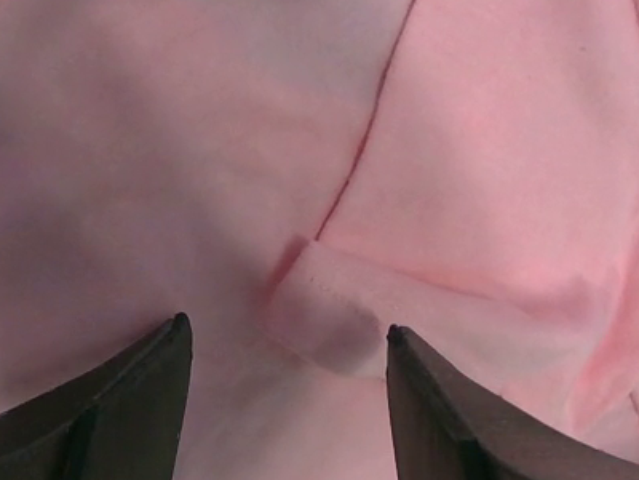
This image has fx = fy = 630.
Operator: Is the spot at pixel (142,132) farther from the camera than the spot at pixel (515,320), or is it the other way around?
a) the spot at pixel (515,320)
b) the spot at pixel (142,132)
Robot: a
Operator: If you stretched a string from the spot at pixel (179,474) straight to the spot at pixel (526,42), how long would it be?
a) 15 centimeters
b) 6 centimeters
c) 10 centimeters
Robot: a
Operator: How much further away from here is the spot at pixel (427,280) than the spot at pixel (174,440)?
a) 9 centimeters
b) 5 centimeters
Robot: b
